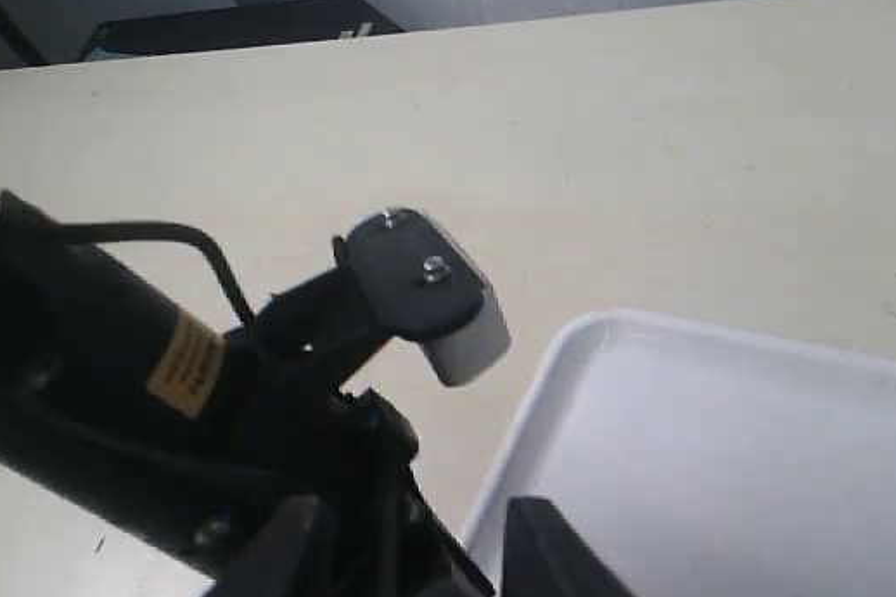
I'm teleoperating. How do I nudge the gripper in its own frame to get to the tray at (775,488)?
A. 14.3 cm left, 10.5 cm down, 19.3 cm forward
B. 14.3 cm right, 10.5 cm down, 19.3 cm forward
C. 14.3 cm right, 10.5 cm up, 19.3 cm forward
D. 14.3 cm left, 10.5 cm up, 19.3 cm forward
B
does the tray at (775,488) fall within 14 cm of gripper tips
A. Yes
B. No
B
